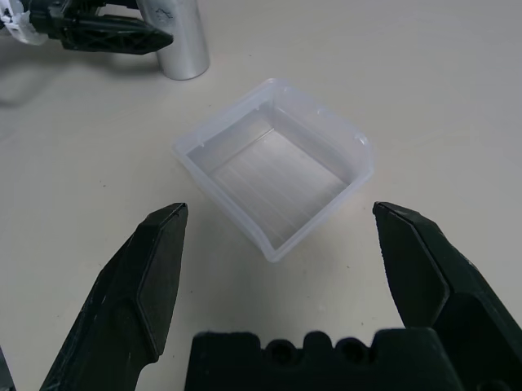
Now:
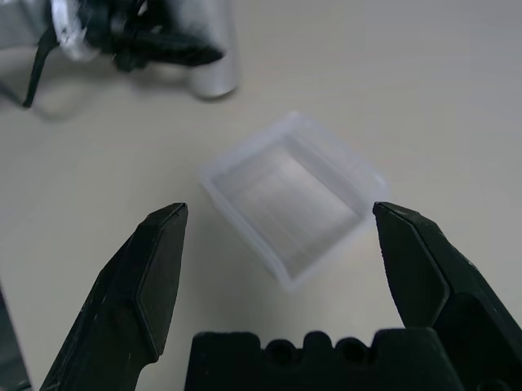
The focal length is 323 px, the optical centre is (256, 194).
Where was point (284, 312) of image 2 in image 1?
[274, 289]
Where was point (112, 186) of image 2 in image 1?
[79, 173]
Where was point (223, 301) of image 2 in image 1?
[207, 284]
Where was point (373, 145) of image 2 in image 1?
[356, 109]
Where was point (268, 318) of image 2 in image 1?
[258, 297]
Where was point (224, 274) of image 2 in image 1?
[207, 255]
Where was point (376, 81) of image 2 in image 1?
[354, 44]
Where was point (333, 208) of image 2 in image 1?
[319, 177]
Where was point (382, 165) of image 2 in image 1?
[367, 129]
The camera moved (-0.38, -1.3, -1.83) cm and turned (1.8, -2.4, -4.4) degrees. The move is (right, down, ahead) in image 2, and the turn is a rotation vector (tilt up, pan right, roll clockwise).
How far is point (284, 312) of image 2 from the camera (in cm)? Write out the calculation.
In image 1: (274, 289)
Lens distortion: small
Corrected for the turn = (274, 289) rotated by (-1.8, 2.4, 4.4) degrees = (280, 302)
Disparity in y = 302 - 312 = -10 px
Pixels from centre = 302 - 194 = 108 px
Depth = (focal length · move down - pixels from centre · move ahead) / disparity = (323 · (-1.3) - 108 · (-1.83)) / (-10) = (-419.9 - (-197.64)) / (-10) = -222.26 / (-10) = 22.2 cm
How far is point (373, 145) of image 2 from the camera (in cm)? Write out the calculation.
In image 1: (356, 109)
Lens distortion: small
Corrected for the turn = (356, 109) rotated by (-1.8, 2.4, 4.4) degrees = (376, 127)
Disparity in y = 127 - 145 = -18 px
Pixels from centre = 127 - 194 = -67 px
Depth = (focal length · move down - pixels from centre · move ahead) / disparity = (323 · (-1.3) - (-67) · (-1.83)) / (-18) = (-419.9 - 122.61) / (-18) = -542.51 / (-18) = 30.1 cm
